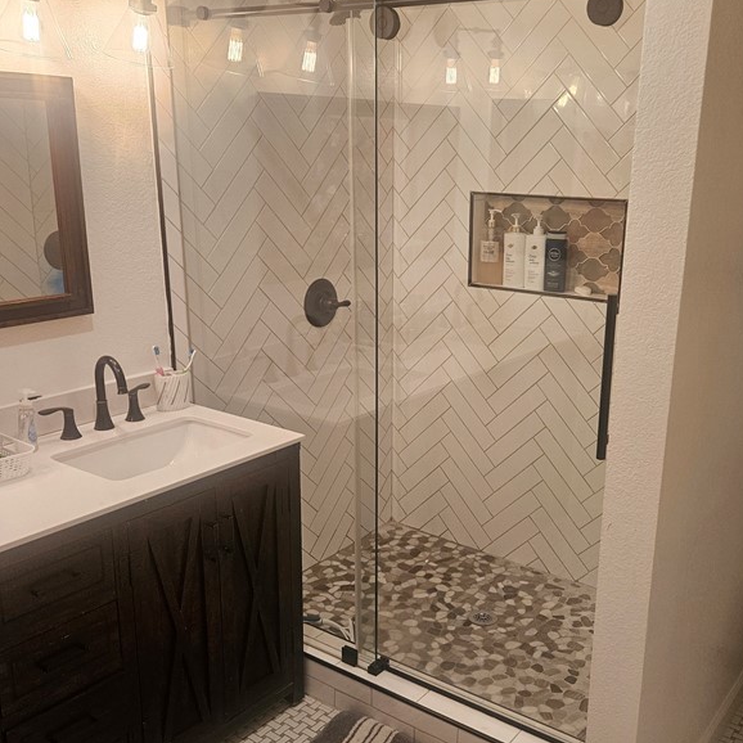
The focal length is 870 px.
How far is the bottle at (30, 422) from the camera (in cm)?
233.2
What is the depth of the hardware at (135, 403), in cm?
250.3
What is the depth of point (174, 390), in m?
2.551
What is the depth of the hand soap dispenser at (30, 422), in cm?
233.2
